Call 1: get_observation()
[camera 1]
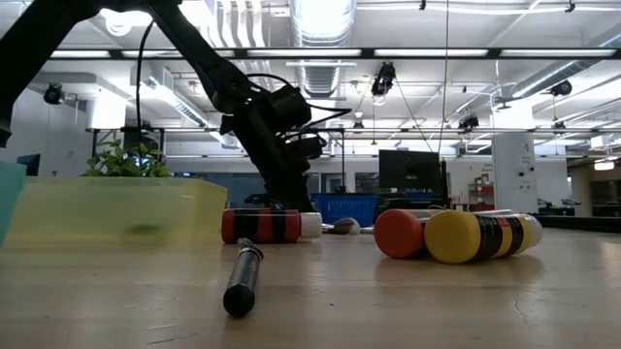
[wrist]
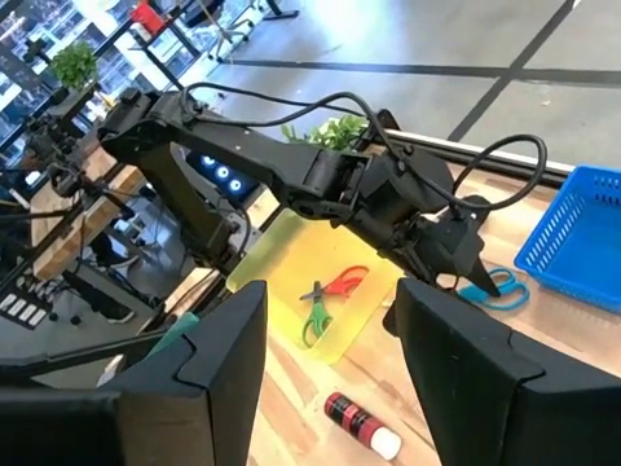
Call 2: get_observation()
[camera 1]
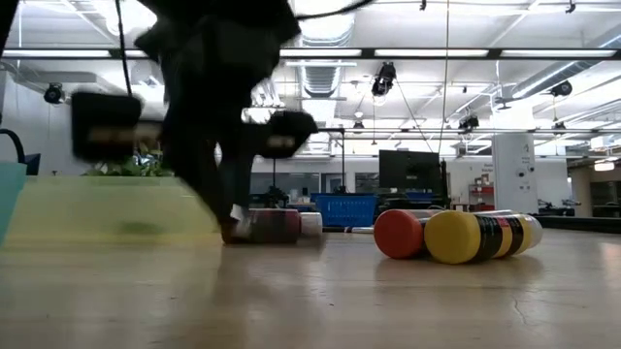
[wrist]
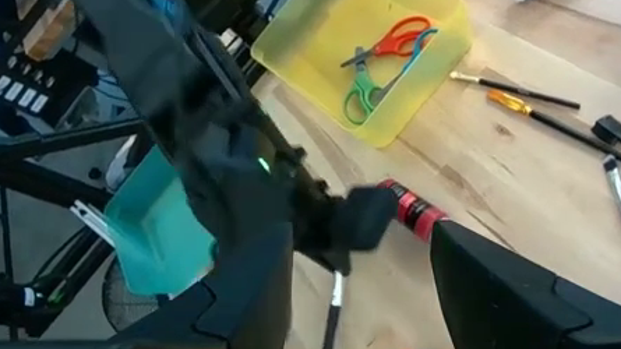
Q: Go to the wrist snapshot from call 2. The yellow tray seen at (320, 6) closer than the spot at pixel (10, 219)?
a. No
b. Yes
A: b. Yes
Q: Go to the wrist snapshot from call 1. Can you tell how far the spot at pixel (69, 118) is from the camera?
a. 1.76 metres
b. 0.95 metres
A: a. 1.76 metres
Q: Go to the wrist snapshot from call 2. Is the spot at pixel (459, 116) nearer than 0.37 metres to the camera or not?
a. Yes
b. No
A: b. No
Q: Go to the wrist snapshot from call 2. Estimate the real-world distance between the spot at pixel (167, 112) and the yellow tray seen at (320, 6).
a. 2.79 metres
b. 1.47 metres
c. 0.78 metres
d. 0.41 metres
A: d. 0.41 metres
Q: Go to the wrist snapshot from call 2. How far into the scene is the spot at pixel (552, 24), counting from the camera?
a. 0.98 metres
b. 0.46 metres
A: b. 0.46 metres
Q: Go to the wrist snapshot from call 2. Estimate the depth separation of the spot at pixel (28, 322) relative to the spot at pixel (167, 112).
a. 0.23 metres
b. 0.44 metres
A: b. 0.44 metres
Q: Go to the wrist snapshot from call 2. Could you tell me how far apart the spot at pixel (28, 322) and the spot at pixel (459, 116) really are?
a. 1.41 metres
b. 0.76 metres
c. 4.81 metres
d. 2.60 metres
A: b. 0.76 metres
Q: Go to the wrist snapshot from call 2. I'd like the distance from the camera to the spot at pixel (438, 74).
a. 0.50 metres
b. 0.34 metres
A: a. 0.50 metres
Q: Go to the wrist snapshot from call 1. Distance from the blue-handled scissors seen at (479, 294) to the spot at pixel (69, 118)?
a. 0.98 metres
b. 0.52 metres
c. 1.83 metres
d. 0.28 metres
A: c. 1.83 metres
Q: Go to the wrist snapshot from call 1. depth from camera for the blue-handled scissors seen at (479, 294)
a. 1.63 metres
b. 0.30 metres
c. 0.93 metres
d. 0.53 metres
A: d. 0.53 metres
